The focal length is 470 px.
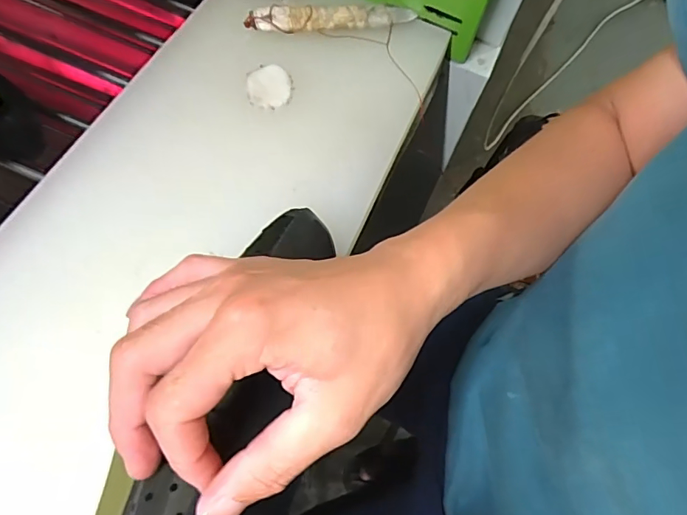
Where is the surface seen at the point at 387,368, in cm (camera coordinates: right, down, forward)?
(2.0, 4.9, 20.6)

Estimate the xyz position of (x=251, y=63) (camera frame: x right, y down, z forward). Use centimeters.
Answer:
(-8.5, -17.9, 44.2)

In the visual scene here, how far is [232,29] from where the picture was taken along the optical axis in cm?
45.5

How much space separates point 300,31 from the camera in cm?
46.1

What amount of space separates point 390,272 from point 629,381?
138mm

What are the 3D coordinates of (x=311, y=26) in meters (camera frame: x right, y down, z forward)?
(-0.031, -0.224, 0.461)

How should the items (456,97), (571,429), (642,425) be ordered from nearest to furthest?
1. (642,425)
2. (571,429)
3. (456,97)

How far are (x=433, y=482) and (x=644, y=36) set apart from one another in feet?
6.108

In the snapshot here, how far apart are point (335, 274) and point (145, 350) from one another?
0.289 ft

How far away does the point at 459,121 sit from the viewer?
0.585 meters

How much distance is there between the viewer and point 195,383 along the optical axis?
7.36 inches

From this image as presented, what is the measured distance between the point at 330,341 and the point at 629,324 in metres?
0.161

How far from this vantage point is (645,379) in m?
0.228

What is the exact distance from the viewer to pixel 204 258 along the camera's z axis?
0.267m

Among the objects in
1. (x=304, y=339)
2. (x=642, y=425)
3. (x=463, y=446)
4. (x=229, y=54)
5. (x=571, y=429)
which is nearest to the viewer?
(x=304, y=339)

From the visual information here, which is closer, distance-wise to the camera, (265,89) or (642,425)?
(642,425)

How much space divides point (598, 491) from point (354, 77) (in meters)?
0.377

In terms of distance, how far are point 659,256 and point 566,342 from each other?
2.94 inches

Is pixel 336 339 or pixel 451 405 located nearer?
pixel 336 339

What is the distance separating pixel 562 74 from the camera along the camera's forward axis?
1.541 m

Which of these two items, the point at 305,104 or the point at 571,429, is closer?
the point at 571,429

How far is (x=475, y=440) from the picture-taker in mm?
379

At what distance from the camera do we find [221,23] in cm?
45.4
